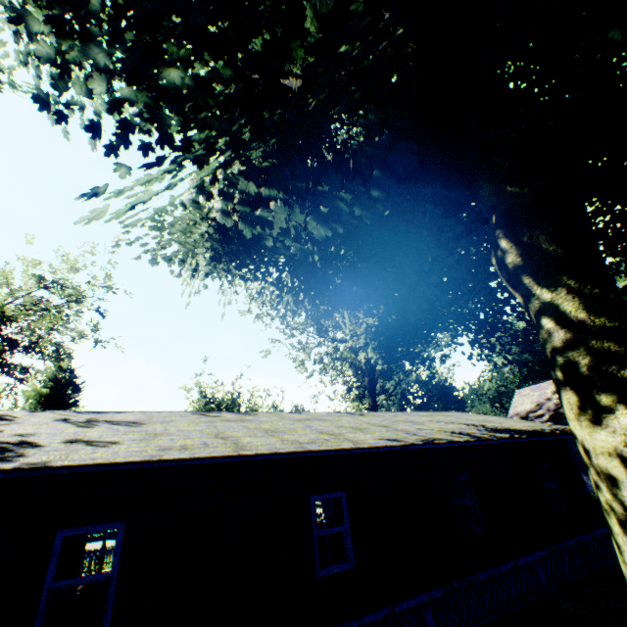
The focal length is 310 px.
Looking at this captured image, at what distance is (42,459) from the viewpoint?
5102 millimetres

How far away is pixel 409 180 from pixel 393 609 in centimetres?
1025

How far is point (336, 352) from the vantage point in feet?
116

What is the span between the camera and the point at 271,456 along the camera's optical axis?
6594mm

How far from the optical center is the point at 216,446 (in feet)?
22.1

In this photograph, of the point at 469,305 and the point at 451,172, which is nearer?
the point at 451,172

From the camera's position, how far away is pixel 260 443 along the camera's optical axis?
23.9ft

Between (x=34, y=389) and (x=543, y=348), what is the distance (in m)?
32.9

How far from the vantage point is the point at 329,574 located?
7.16m

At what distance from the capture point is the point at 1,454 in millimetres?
5289

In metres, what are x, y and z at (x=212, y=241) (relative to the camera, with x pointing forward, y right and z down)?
(9.26, -2.99, -2.13)

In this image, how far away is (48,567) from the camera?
5242mm

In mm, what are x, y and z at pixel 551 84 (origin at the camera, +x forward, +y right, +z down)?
(13539, 10260, -9879)

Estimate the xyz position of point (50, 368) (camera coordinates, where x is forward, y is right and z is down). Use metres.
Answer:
(26.94, -22.60, 4.76)

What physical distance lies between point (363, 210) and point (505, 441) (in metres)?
9.09

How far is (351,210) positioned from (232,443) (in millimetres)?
6296

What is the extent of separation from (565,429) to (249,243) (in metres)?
15.1

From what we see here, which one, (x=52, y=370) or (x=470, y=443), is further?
(x=52, y=370)

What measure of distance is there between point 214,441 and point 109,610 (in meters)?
3.06

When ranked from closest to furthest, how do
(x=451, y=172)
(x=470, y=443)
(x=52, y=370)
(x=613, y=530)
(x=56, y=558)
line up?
(x=613, y=530) → (x=56, y=558) → (x=451, y=172) → (x=470, y=443) → (x=52, y=370)

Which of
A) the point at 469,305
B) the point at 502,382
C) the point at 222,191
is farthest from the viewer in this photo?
the point at 502,382

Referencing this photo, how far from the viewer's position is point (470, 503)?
33.0 ft

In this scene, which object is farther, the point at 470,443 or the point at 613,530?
the point at 470,443
